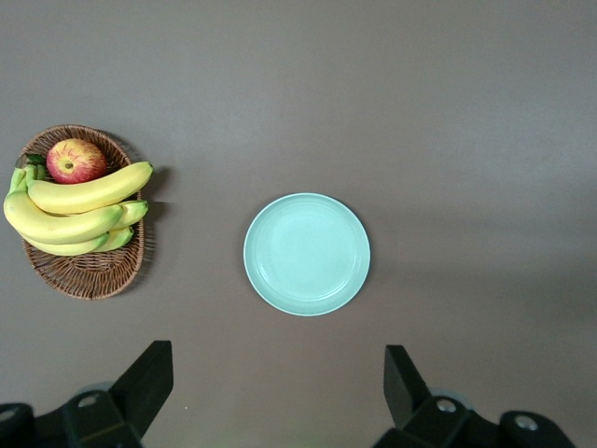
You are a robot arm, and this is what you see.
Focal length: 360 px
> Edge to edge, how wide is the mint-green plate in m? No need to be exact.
0.20m
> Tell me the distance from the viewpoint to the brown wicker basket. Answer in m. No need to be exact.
0.61m
